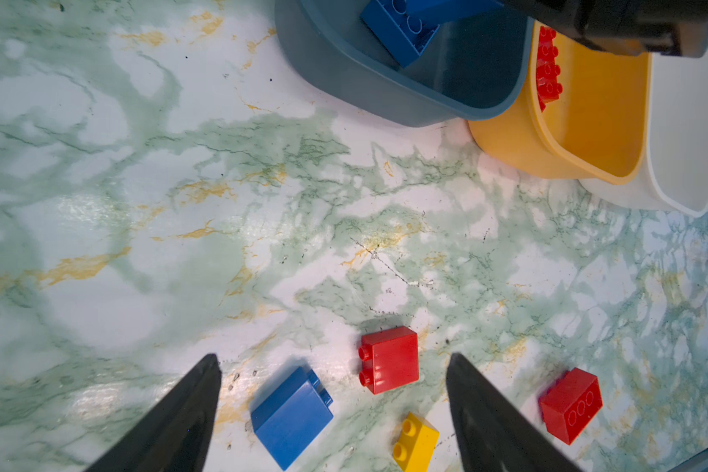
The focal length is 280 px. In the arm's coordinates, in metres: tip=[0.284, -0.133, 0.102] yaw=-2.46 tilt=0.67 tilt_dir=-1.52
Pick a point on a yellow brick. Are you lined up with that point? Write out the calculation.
Yellow brick: pixel (416, 445)
Where the gripper would land if lowered vertically: (265, 301)
Offset right in the picture ≈ 0.105 m
Offset up in the picture ≈ -0.103 m
Picture right, in the arm's axes = (cos(yaw), sin(yaw)) = (cos(-2.46), sin(-2.46)) = (-0.777, -0.630)
Picture up, in the arm's axes = (-sin(yaw), cos(yaw)) = (0.630, -0.777)
Move = offset right × picture right + offset up × picture up = 0.105 × (-0.777, -0.630) + (-0.103) × (0.630, -0.777) = (-0.146, 0.014) m
Target = tip + move = (0.284, -0.133) + (-0.146, 0.014) = (0.138, -0.119) m
Distance to move = √((-0.146)² + 0.014²) = 0.147 m
Lined up (within 0.02 m)? 0.147 ≥ 0.02, so no
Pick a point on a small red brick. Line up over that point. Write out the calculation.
Small red brick: pixel (389, 359)
Where the gripper would land if lowered vertically: (265, 301)
Offset right in the picture ≈ 0.083 m
Offset up in the picture ≈ -0.043 m
Picture right, in the arm's axes = (cos(yaw), sin(yaw)) = (cos(-2.46), sin(-2.46)) = (-0.777, -0.630)
Picture up, in the arm's axes = (-sin(yaw), cos(yaw)) = (0.630, -0.777)
Move = offset right × picture right + offset up × picture up = 0.083 × (-0.777, -0.630) + (-0.043) × (0.630, -0.777) = (-0.092, -0.019) m
Target = tip + move = (0.284, -0.133) + (-0.092, -0.019) = (0.192, -0.152) m
Distance to move = √((-0.092)² + (-0.019)²) = 0.094 m
Lined up already (within 0.02 m)? 0.094 ≥ 0.02, so no
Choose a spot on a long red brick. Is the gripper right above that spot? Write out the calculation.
Long red brick: pixel (571, 404)
Where the gripper would land if lowered vertically: (265, 301)
Offset right in the picture ≈ 0.281 m
Offset up in the picture ≈ -0.115 m
Picture right, in the arm's axes = (cos(yaw), sin(yaw)) = (cos(-2.46), sin(-2.46)) = (-0.777, -0.630)
Picture up, in the arm's axes = (-sin(yaw), cos(yaw)) = (0.630, -0.777)
Move = offset right × picture right + offset up × picture up = 0.281 × (-0.777, -0.630) + (-0.115) × (0.630, -0.777) = (-0.291, -0.088) m
Target = tip + move = (0.284, -0.133) + (-0.291, -0.088) = (-0.007, -0.221) m
Distance to move = √((-0.291)² + (-0.088)²) = 0.304 m
Lined up (within 0.02 m)? 0.304 ≥ 0.02, so no
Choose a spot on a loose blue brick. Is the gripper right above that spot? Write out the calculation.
Loose blue brick: pixel (290, 413)
Where the gripper would land if lowered vertically: (265, 301)
Offset right in the picture ≈ 0.013 m
Offset up in the picture ≈ -0.059 m
Picture right, in the arm's axes = (cos(yaw), sin(yaw)) = (cos(-2.46), sin(-2.46)) = (-0.777, -0.630)
Picture up, in the arm's axes = (-sin(yaw), cos(yaw)) = (0.630, -0.777)
Move = offset right × picture right + offset up × picture up = 0.013 × (-0.777, -0.630) + (-0.059) × (0.630, -0.777) = (-0.047, 0.038) m
Target = tip + move = (0.284, -0.133) + (-0.047, 0.038) = (0.237, -0.095) m
Distance to move = √((-0.047)² + 0.038²) = 0.060 m
Lined up (within 0.02 m)? 0.060 ≥ 0.02, so no
